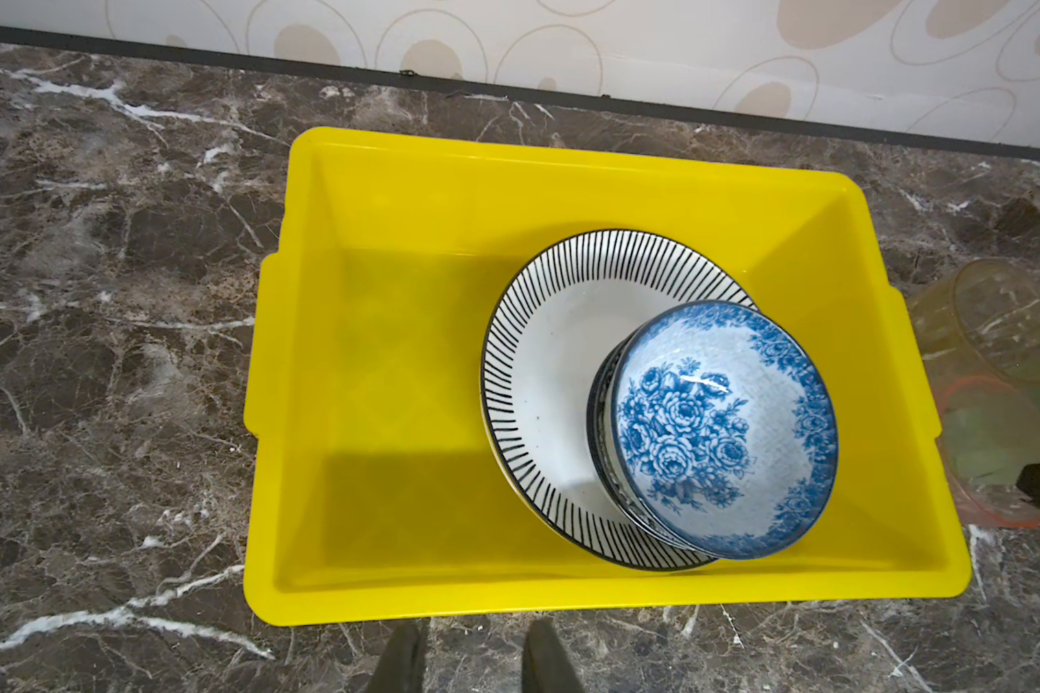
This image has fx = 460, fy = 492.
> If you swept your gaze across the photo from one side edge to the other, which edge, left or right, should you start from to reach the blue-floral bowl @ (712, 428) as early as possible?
right
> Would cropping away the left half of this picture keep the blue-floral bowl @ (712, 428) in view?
yes
